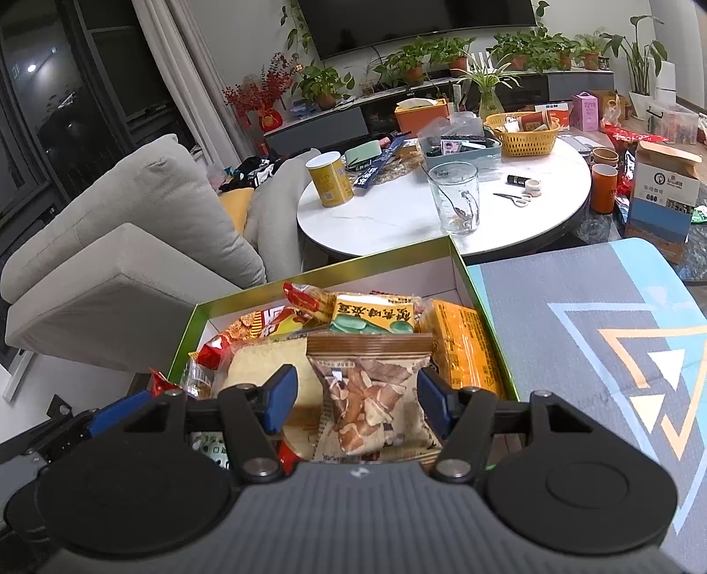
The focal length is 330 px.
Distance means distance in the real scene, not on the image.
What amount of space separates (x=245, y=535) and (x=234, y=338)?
0.267 metres

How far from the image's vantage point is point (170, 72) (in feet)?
4.735

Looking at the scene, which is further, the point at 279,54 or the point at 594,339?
the point at 279,54

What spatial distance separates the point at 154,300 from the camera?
363 mm

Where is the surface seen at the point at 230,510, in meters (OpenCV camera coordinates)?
(-0.021, 0.036, 0.043)

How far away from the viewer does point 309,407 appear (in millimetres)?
192

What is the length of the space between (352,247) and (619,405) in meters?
0.514

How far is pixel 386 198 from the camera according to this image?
2.353 feet

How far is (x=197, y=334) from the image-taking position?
1.036ft

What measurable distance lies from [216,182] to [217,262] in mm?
1471

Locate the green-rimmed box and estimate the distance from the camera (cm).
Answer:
(328,271), 30.4 cm

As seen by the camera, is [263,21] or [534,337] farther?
[263,21]

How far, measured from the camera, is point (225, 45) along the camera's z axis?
64.59 inches

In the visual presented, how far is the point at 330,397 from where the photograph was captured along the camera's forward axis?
0.526 ft

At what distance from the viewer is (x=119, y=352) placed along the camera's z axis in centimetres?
53.9

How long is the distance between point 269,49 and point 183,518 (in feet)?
7.972

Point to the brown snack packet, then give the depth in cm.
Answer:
(374, 398), 16.1 cm

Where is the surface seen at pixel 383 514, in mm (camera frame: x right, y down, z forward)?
(4, 35, 44)

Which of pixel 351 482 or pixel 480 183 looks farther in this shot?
pixel 480 183
